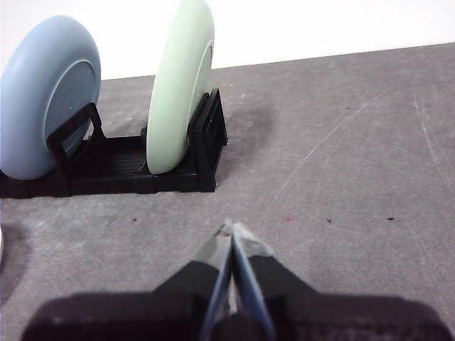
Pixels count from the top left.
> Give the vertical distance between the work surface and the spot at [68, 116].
0.081 m.
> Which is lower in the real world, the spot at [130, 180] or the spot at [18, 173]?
The spot at [130, 180].
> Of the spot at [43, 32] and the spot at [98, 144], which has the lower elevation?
The spot at [98, 144].
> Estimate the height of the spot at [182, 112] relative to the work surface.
0.103 m.
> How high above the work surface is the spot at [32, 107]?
0.120 m.
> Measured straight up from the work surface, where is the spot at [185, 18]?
0.174 m.
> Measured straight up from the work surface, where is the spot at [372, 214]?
0.000 m.
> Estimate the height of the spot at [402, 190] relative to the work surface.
0.000 m.
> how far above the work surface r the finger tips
0.121 m.
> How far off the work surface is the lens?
0.217 m.
